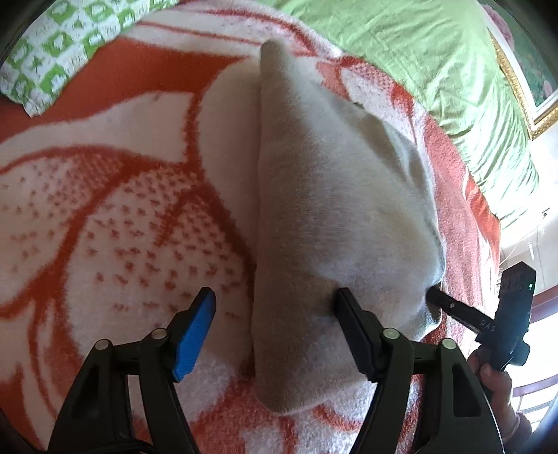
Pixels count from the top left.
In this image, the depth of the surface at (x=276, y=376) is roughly 102 millimeters.
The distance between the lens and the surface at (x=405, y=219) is 170 millimeters.
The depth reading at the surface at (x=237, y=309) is 147 millimeters.
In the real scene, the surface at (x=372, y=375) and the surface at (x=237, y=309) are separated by 106 millimeters, point to point.
